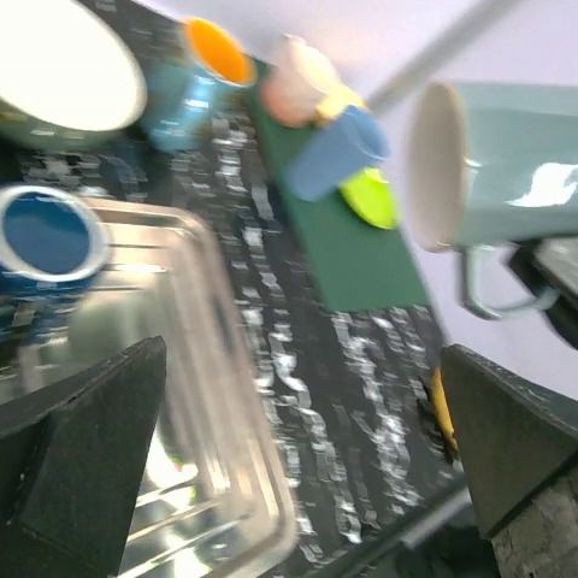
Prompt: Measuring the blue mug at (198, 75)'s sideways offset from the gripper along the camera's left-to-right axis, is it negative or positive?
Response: negative

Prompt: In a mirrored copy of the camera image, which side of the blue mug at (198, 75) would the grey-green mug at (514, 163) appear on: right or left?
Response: left

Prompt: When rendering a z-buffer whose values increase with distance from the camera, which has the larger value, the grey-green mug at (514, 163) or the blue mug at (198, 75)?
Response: the blue mug

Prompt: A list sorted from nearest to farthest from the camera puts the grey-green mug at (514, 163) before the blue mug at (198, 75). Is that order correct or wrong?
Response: correct

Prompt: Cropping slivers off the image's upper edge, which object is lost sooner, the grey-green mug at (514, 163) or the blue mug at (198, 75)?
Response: the blue mug

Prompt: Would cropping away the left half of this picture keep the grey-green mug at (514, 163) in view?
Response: yes

